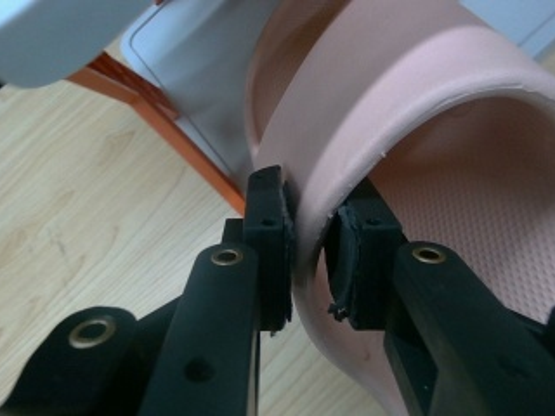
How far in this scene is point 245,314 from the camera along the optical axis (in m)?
0.062

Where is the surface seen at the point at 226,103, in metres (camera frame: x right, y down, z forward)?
(-0.035, -0.071, 0.256)

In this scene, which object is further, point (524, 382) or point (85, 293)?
point (85, 293)

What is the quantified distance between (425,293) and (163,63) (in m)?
0.282

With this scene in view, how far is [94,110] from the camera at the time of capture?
31.1cm

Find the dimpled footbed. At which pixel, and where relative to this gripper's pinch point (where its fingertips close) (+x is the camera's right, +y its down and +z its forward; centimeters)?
(503, 234), offset (8.3, 1.5, 3.8)

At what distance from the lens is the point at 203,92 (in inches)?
10.48

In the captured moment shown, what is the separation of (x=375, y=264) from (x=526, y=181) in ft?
0.301

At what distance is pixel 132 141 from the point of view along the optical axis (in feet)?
0.933

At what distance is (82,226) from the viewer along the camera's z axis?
27.6 cm

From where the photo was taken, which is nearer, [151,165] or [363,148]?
[363,148]

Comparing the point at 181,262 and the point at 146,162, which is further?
the point at 146,162

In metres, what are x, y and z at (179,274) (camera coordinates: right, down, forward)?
(-0.061, 0.041, 0.233)

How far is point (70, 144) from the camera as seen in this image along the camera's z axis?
30.9cm

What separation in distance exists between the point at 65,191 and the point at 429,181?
26.6 centimetres

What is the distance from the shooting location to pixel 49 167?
0.310 metres

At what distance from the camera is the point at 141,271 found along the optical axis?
24.5 cm

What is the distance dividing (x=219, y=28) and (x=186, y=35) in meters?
0.029
